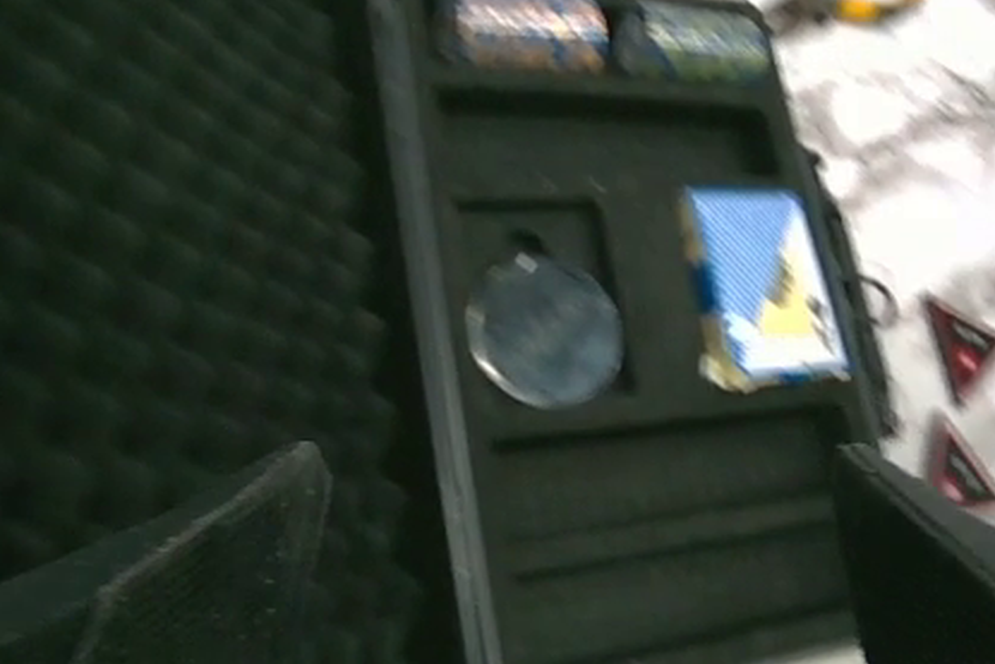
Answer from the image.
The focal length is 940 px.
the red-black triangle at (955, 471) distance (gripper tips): 43.4 cm.
